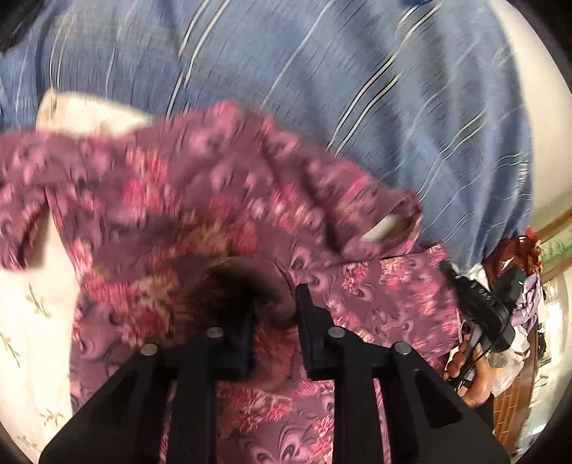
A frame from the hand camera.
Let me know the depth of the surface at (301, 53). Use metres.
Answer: 0.117
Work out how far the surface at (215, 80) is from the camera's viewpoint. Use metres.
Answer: 0.125
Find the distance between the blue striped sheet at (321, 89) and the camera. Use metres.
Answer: 0.140
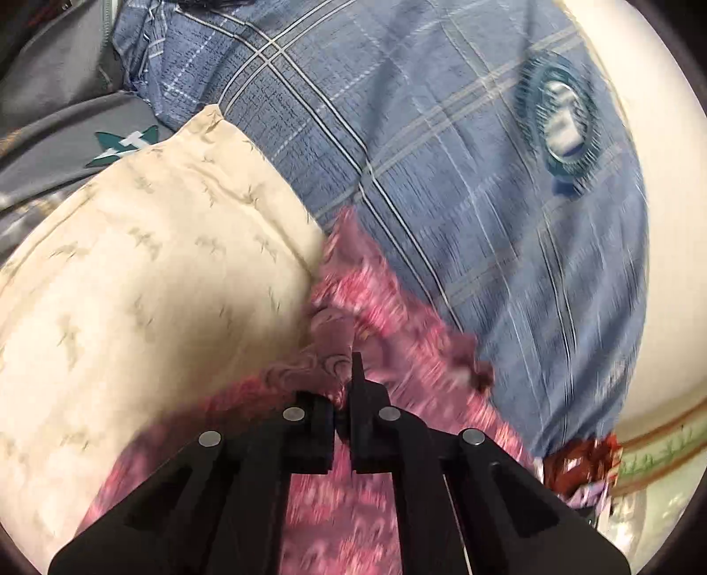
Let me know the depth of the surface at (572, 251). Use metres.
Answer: 0.234
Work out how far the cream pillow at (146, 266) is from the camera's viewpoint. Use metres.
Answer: 0.126
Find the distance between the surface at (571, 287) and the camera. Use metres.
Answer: 0.255
